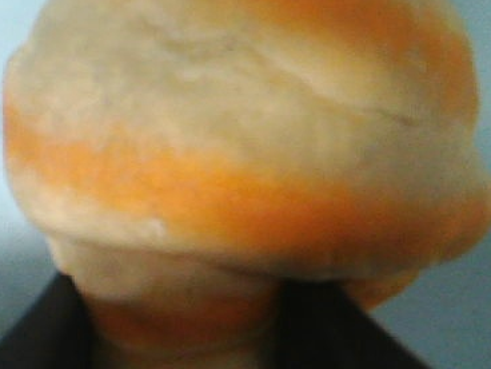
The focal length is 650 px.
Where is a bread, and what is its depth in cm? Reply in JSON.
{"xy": [242, 94], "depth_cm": 8.6}
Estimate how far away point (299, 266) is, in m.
0.09
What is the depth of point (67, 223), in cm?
9.0
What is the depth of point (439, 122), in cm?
9.8
